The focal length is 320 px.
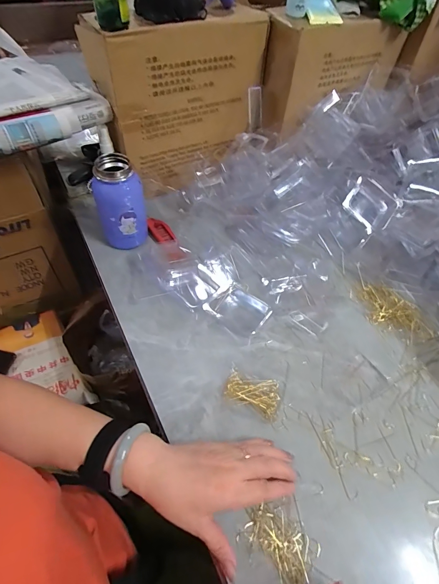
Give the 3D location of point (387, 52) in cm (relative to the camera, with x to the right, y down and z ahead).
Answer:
(33.6, -48.0, 64.3)

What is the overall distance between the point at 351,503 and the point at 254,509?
10.8 centimetres

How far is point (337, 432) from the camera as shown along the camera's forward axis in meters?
0.396

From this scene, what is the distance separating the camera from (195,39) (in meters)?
0.493

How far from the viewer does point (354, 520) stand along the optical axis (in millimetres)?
343

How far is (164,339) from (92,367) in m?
0.418

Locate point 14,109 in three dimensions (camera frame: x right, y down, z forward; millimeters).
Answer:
(-296, -264, 465)

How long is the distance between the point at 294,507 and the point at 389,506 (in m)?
0.106

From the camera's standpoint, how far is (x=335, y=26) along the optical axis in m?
0.539

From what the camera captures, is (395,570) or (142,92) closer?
(395,570)

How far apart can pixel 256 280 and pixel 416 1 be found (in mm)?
543

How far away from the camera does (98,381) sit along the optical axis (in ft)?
2.285

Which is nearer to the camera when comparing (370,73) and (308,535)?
(308,535)

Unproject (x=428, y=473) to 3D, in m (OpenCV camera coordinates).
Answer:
(0.244, 0.212, 0.374)

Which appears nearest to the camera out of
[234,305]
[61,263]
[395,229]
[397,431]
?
[397,431]

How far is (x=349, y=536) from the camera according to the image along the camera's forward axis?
1.097 ft

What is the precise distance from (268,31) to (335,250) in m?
0.389

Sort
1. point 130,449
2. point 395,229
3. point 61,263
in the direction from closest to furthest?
point 130,449 < point 395,229 < point 61,263

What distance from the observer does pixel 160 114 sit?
54.5cm

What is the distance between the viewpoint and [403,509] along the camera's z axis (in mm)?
350

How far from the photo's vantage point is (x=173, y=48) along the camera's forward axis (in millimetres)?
483

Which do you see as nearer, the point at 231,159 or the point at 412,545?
the point at 412,545

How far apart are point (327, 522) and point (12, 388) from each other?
36.1 cm
